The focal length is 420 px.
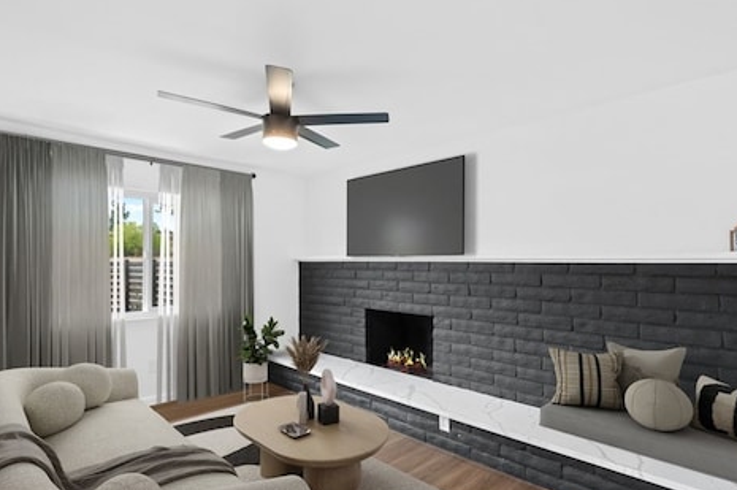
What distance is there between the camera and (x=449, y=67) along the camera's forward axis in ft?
7.84

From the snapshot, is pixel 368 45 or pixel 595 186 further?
pixel 595 186

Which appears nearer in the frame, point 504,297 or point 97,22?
point 97,22

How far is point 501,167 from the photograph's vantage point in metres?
3.42

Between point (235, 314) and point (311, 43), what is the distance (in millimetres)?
3156

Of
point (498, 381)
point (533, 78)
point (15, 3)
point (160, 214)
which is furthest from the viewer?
point (160, 214)

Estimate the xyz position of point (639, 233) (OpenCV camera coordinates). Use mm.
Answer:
(1756, -67, 2703)

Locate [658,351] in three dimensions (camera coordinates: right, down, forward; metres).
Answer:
(1.80, 0.66, 2.56)

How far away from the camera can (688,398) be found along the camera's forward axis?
7.48 feet

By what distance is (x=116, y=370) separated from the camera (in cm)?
288

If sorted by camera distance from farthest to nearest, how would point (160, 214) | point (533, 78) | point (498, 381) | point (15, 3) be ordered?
1. point (160, 214)
2. point (498, 381)
3. point (533, 78)
4. point (15, 3)

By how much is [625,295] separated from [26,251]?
444cm

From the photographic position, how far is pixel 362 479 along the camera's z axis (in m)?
2.60

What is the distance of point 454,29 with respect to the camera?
2.01 meters

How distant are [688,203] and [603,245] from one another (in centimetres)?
53

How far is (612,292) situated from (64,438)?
337 cm

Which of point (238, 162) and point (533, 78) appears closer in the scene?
point (533, 78)

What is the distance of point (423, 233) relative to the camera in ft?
12.6

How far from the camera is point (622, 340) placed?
2.74 metres

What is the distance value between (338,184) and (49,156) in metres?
2.62

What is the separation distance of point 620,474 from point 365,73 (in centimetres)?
261

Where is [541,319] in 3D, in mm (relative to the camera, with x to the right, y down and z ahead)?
(1300, 565, 3121)

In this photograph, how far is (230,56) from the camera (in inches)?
88.9
